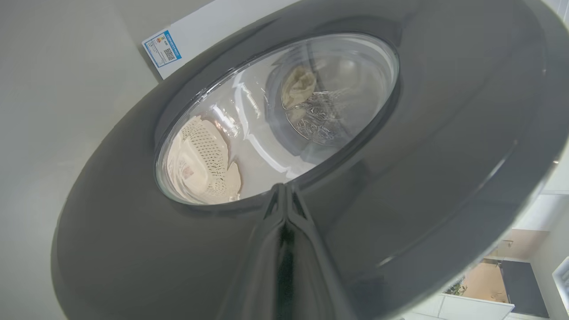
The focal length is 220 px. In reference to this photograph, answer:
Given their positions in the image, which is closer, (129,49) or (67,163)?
(67,163)

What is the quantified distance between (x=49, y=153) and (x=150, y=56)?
347 millimetres

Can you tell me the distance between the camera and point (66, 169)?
42.6cm

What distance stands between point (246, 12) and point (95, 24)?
383mm

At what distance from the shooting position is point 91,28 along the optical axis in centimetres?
48.3

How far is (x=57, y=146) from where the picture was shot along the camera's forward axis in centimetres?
41.7

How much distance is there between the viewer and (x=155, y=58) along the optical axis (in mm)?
608

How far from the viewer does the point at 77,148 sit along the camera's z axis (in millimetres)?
444

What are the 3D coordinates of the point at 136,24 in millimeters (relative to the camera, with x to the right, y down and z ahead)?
(-407, -362, 571)

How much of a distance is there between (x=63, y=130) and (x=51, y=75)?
115mm

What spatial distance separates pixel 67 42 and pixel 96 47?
0.06 metres

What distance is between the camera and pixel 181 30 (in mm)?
536

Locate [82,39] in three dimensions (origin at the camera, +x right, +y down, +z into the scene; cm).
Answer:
(-46.4, -26.9, 46.8)

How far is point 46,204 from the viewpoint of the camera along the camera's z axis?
393 mm

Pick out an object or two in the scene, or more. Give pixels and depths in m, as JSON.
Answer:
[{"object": "blue label", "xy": [162, 48], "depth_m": 0.594}]

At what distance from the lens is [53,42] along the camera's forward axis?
42.2 cm
